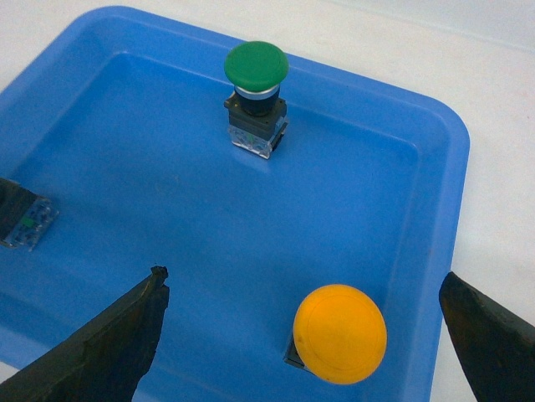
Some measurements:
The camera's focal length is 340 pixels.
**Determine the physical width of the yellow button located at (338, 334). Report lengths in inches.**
1.6 inches

